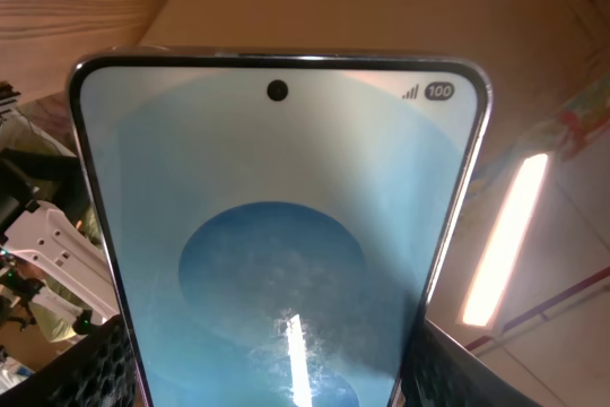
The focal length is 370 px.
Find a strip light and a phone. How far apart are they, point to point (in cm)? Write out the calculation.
Strip light: at (498, 259), depth ≈ 182.6 cm
Phone: at (277, 164), depth ≈ 7.1 cm
Gap in the image plane ≈ 118.5 cm
Depth gap = 182.6 - 7.1 = 175.5 cm
Distance = √(gap in the image plane² + depth gap²) = √(118.5² + 175.5²) = 211.8 cm
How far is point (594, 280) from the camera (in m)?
1.808
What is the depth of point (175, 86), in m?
0.064
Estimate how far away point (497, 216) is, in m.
1.937
